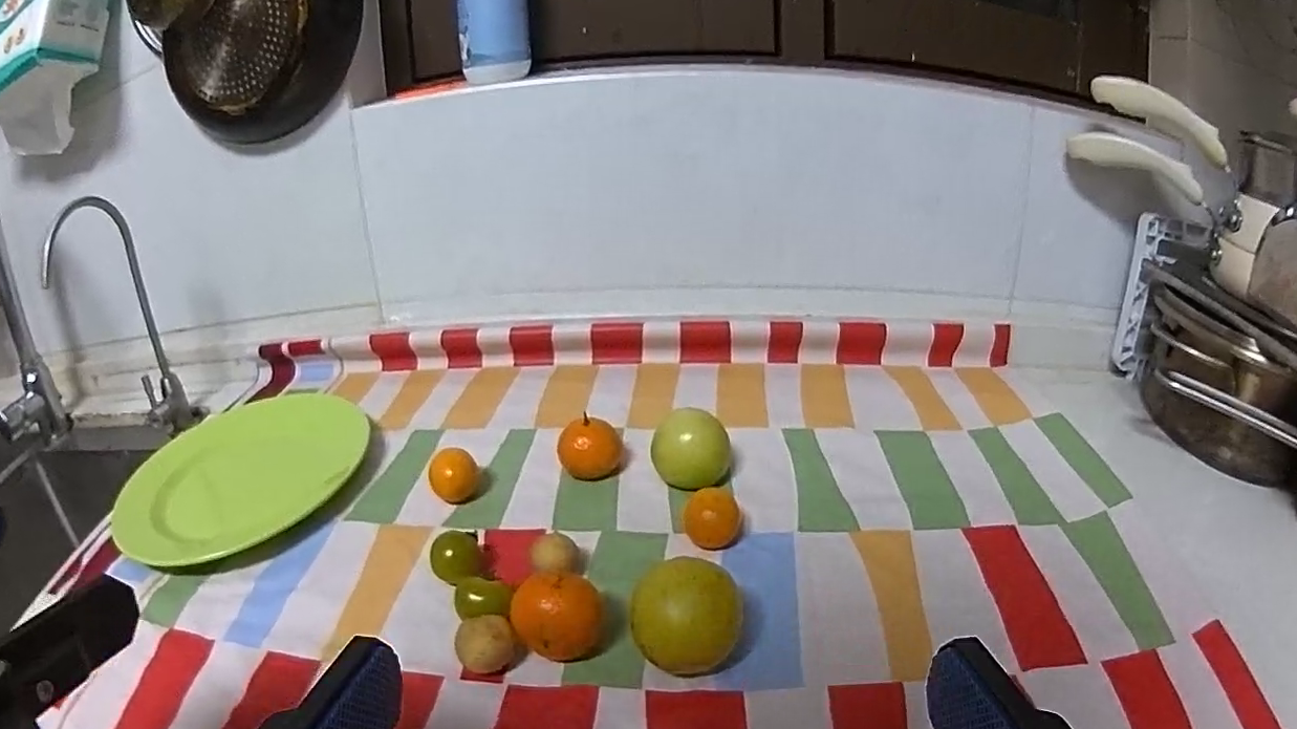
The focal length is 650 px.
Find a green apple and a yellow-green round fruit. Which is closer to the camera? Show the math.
Green apple: at (693, 449), depth ≈ 37.9 cm
Yellow-green round fruit: at (687, 605), depth ≈ 25.8 cm
Depths: 25.8 < 37.9
Answer: yellow-green round fruit
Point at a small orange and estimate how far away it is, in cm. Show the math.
Position in the image: (553, 609)
Endpoints: (508, 614), (601, 618)
Size in the image = √((601 − 508)² + (618 − 614)²) = 93 px
Physical size ≈ 4.1 cm
Distance = focal length × physical size / size in the image = 650 × 4.1 / 93 = 28.7 cm
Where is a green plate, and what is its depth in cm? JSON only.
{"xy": [256, 468], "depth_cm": 42.0}
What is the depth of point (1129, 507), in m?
0.334
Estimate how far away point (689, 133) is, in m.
0.471
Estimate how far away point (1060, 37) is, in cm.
44.2
